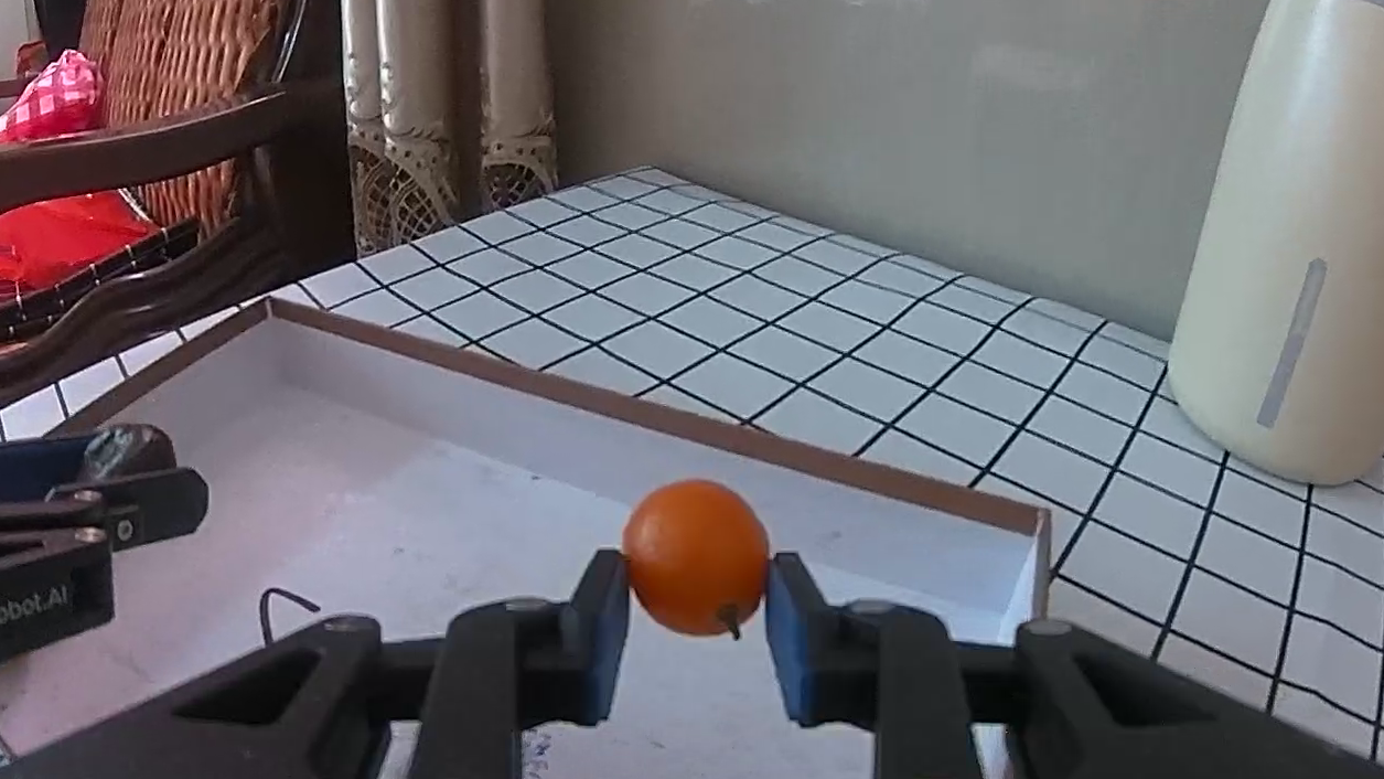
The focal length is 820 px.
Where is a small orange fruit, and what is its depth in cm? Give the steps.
Pixel: (692, 540)
Edges: (624, 555), (767, 559)
Apparent size = √((767 - 624)² + (559 - 555)²) = 143 px
Actual size ≈ 2.4 cm
Distance = focal length × actual size / apparent size = 820 × 2.4 / 143 = 13.8 cm
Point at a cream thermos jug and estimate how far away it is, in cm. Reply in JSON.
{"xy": [1328, 245], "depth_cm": 26.2}
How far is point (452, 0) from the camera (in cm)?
60.0
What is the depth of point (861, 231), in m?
0.555
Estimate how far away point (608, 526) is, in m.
0.281
